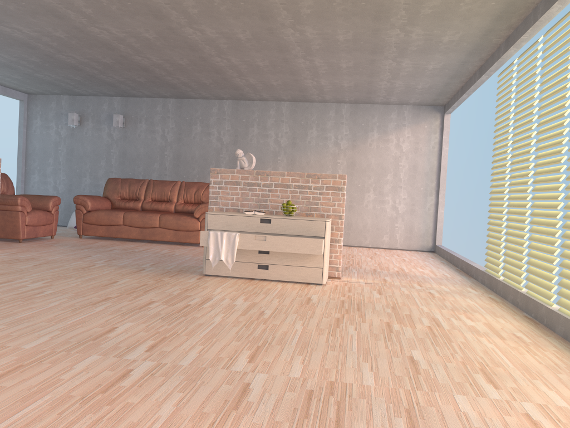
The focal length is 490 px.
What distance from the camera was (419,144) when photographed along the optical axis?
8.38m

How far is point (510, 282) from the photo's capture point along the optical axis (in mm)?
4419

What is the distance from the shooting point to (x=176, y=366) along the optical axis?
2.24m

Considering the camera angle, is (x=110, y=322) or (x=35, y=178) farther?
(x=35, y=178)

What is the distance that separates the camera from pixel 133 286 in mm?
4045

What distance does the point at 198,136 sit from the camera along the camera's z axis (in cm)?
893

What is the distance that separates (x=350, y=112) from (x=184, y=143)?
3.04 meters

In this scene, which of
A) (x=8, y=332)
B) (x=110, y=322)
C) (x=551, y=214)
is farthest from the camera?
(x=551, y=214)

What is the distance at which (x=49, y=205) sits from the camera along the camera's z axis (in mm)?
7031

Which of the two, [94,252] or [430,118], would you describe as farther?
[430,118]

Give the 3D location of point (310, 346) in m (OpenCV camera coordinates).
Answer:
(0.14, 0.72, 2.66)

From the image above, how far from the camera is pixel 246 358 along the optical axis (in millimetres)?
2413

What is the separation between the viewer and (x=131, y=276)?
14.8 feet

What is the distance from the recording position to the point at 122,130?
9138mm

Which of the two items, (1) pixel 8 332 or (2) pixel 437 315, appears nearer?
(1) pixel 8 332

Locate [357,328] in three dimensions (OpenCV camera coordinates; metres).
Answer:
(0.46, 0.72, 3.10)

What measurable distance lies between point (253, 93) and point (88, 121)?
3.35 metres

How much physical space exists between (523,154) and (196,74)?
15.1 feet

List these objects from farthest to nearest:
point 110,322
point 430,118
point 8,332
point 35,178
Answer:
point 35,178, point 430,118, point 110,322, point 8,332

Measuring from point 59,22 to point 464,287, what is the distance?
4.93 metres

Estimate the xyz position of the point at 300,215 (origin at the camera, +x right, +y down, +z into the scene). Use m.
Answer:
(0.16, 0.01, 5.02)

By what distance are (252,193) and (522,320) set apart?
2.74 m

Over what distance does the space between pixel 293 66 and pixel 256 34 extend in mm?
1227
